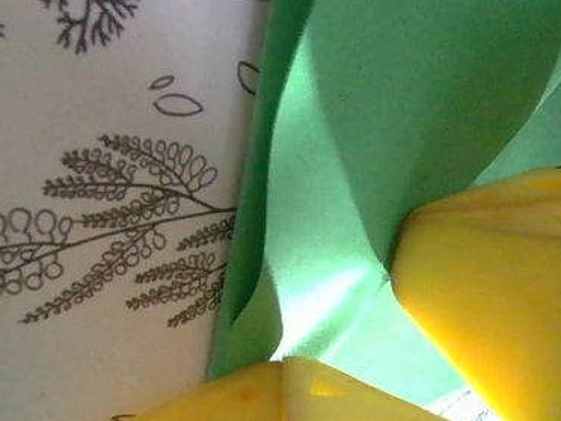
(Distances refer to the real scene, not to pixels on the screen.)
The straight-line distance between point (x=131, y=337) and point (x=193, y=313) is 9 mm.
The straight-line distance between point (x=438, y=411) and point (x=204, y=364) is 75 mm.
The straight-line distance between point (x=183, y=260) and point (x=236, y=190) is 11 mm.
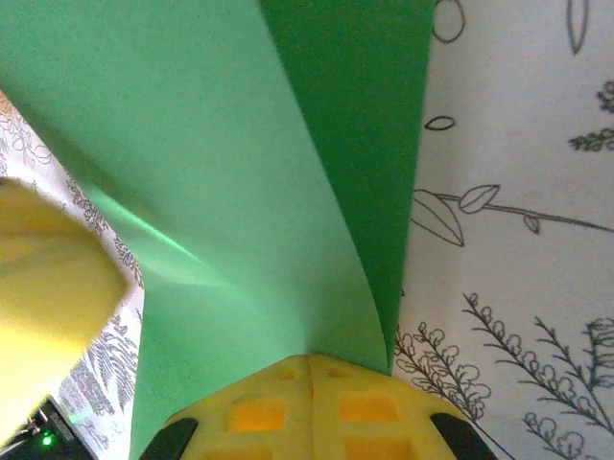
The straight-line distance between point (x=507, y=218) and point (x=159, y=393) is 163 mm.
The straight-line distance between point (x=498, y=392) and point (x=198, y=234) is 77 mm.
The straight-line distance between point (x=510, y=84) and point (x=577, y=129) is 10 mm.
